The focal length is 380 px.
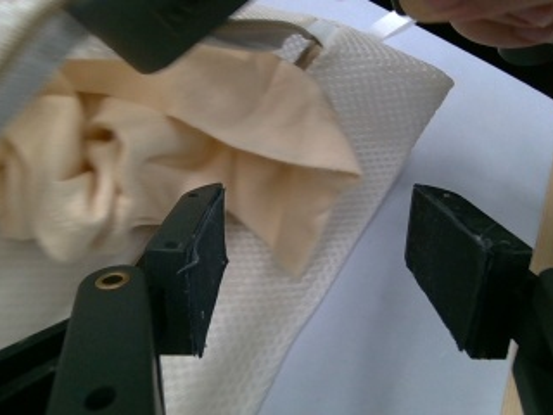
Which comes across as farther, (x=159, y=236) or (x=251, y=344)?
(x=251, y=344)

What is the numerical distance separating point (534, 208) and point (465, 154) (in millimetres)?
53

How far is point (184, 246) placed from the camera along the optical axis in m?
0.072

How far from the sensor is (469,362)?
174 millimetres

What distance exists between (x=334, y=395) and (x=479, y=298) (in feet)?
0.331

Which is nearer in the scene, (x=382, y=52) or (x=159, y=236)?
(x=159, y=236)

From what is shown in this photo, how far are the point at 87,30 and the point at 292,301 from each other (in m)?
0.125

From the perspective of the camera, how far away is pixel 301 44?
184 mm

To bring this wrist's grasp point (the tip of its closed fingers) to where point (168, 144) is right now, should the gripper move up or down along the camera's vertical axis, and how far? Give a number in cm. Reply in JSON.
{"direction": "up", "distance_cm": 3.2}

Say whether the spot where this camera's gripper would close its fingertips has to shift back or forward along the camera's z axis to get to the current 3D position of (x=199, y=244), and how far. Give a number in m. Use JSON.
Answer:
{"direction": "back", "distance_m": 0.035}

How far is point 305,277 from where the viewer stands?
17.1 centimetres

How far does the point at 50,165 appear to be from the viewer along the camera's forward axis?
5.58 inches

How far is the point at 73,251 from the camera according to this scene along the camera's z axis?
14.3cm

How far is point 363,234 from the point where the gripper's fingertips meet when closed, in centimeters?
8.8

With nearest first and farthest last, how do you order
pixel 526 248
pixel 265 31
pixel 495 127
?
pixel 526 248 < pixel 265 31 < pixel 495 127

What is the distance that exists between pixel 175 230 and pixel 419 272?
6.5 centimetres

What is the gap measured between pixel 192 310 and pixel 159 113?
101mm

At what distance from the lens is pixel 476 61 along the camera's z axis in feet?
0.947

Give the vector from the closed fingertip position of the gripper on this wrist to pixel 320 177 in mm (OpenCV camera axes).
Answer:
(8, -19, 50)

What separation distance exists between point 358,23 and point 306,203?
0.183 meters

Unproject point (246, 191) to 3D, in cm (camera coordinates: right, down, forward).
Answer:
(-1.3, -0.7, 16.8)

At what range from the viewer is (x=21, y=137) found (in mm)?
141

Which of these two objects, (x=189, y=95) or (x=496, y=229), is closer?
(x=496, y=229)

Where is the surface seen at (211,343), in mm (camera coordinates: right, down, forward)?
(-25, 53, 147)

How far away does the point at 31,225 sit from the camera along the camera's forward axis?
0.474ft

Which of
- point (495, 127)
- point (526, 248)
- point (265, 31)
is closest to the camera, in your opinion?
point (526, 248)

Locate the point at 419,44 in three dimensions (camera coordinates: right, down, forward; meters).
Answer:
(0.108, -0.124, 0.281)
